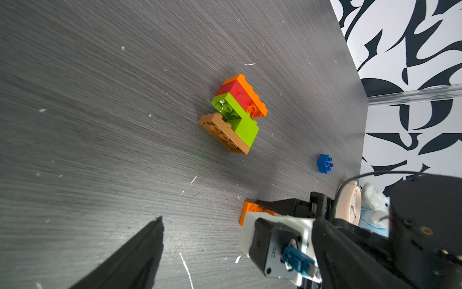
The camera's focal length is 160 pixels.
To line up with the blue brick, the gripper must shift right.
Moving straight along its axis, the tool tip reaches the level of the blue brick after 10.1 in.
